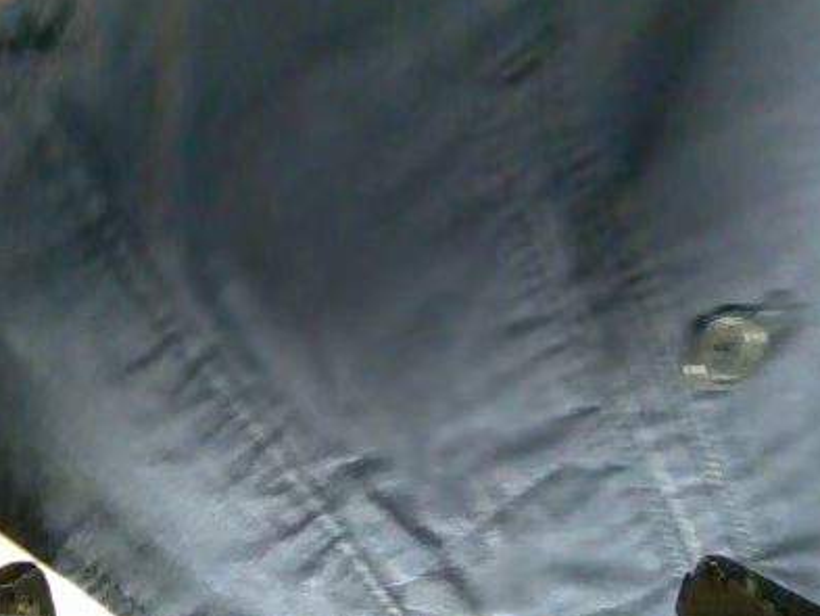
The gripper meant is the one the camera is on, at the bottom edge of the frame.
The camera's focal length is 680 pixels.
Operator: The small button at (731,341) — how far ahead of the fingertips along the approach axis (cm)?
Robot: 6.2 cm
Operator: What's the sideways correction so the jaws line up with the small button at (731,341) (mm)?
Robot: right 79 mm
